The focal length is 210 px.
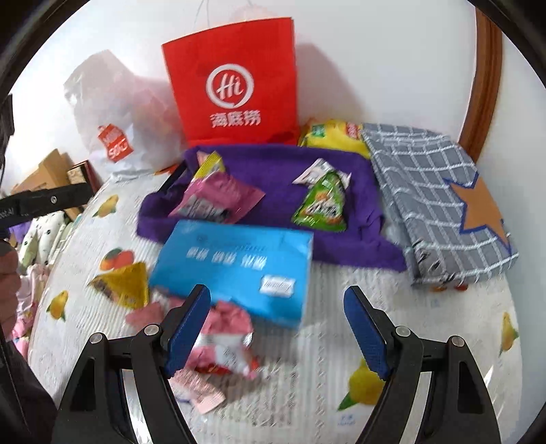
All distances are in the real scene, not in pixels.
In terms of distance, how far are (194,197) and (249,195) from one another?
81mm

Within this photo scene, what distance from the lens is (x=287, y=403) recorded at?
0.148 meters

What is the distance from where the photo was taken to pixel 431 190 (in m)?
0.282

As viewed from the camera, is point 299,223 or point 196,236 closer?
point 196,236

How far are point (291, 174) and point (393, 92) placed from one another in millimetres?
323

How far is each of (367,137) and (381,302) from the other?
0.274 m

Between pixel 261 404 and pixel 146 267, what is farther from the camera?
pixel 146 267

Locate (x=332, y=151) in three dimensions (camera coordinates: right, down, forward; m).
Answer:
(0.098, -0.143, 0.344)

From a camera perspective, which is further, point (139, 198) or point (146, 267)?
point (139, 198)

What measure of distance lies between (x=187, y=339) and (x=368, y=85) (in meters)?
0.514

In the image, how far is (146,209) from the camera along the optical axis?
27.5 cm

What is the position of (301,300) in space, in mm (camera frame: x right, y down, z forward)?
(20, 54, 163)

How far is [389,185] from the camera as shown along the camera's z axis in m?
0.260

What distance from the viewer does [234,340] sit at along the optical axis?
144mm

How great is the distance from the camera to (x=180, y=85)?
280mm

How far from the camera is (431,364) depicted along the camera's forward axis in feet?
0.173

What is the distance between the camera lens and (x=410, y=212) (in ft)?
0.740

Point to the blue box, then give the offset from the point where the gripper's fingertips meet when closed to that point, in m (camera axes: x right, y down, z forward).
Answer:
(235, 269), offset (-0.038, -0.004, 0.050)
